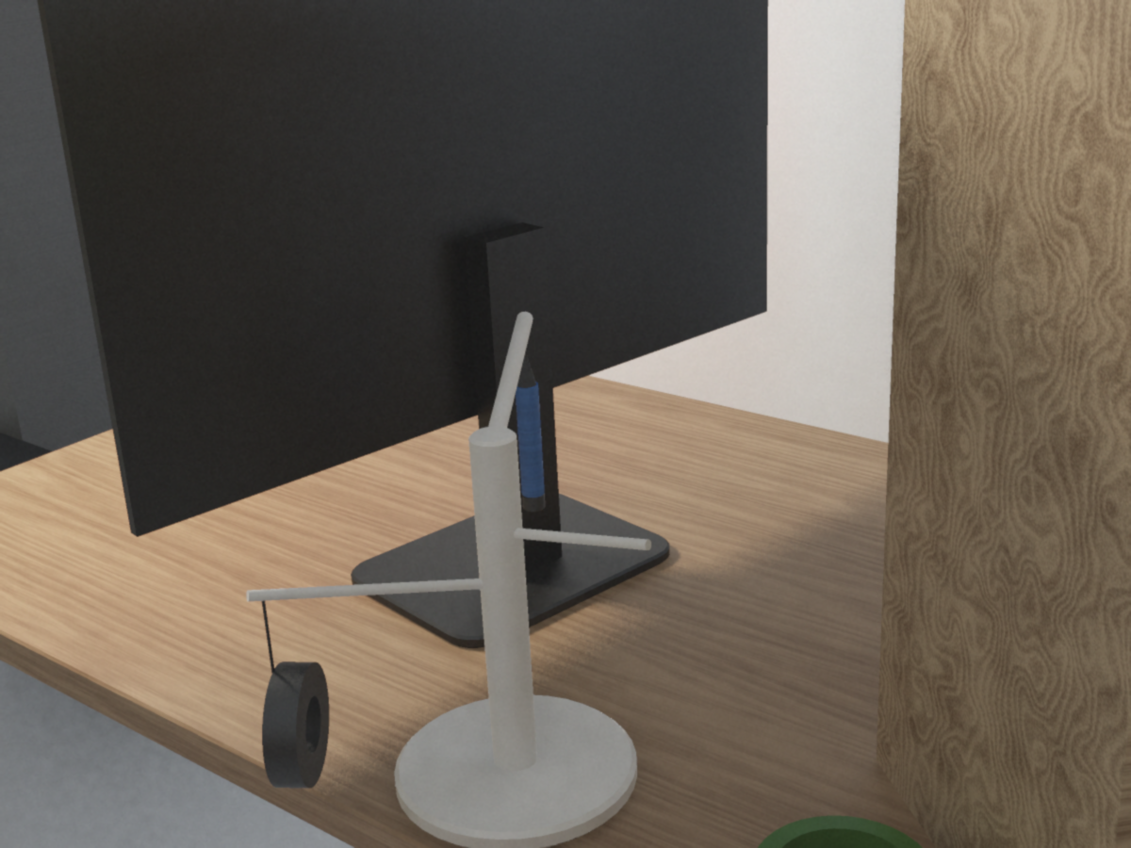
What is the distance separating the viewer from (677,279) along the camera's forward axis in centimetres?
121.9

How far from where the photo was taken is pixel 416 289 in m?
1.037

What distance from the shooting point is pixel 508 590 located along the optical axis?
850mm

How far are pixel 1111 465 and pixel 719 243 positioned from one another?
0.675 m

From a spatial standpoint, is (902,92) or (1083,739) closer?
(1083,739)

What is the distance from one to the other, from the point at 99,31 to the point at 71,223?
7.858ft

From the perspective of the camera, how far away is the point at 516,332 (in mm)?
936

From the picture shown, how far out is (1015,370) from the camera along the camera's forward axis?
2.199 feet

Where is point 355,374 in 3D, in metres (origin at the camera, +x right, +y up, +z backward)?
(-0.146, 0.035, -1.020)

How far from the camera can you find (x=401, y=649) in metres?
1.066

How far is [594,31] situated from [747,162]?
0.215m

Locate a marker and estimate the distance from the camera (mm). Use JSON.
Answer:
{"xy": [530, 439], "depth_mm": 976}

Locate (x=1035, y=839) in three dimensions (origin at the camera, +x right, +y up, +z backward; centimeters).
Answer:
(22.7, -20.1, -70.6)

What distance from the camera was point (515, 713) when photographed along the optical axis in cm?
88.1

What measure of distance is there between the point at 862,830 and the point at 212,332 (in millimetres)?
500

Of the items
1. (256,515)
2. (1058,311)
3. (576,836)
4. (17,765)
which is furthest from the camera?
(17,765)

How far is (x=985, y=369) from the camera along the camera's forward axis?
70.0 centimetres

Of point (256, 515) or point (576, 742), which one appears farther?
point (256, 515)

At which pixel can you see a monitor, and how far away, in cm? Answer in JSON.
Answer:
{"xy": [401, 236], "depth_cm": 101.7}
